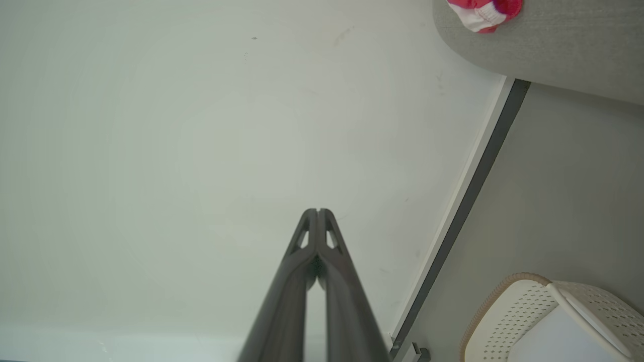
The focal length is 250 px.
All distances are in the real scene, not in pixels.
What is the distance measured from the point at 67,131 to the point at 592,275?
1066 millimetres

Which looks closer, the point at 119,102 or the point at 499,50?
the point at 499,50

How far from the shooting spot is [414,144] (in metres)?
0.582

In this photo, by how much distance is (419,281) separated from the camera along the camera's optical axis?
2.743ft

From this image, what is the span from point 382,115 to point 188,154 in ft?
1.465

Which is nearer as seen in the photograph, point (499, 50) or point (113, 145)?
point (499, 50)

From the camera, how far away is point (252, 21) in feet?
1.431

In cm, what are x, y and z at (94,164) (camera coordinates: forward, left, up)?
(55.8, 53.3, 8.5)

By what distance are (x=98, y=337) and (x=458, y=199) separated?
1359 millimetres

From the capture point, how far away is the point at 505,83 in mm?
510

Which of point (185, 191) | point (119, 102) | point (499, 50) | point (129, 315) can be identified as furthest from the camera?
point (129, 315)

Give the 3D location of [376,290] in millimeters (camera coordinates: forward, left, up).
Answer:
(857, -191, -315)

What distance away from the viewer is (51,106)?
48.4 centimetres

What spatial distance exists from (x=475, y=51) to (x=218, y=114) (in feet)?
1.532

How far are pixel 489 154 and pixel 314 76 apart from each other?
1.533ft

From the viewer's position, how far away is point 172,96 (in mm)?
495

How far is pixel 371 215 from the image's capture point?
68.5 centimetres

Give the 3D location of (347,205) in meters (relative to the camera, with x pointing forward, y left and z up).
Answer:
(0.663, -0.070, -0.014)

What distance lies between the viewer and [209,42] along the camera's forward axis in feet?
1.476

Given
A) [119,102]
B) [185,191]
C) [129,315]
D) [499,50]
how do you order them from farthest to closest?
[129,315]
[185,191]
[119,102]
[499,50]

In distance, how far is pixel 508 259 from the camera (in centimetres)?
56.0

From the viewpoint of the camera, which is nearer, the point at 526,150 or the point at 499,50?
the point at 499,50

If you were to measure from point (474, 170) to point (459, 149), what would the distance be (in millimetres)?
73
